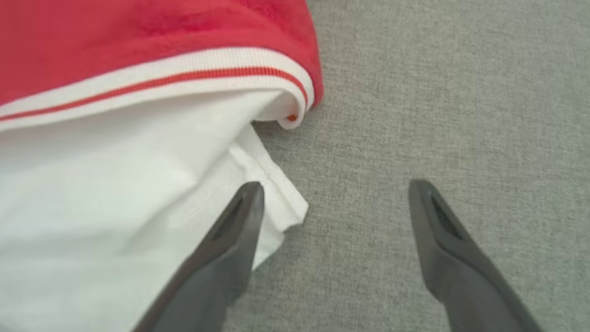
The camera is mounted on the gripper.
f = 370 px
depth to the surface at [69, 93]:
11.5 cm.
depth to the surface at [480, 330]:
6.5 cm.
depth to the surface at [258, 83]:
11.1 cm.
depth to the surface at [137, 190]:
11.5 cm.
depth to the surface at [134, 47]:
11.7 cm.
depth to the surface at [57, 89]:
11.6 cm.
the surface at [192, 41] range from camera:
11.7 cm.
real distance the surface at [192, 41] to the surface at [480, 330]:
11.0 cm.
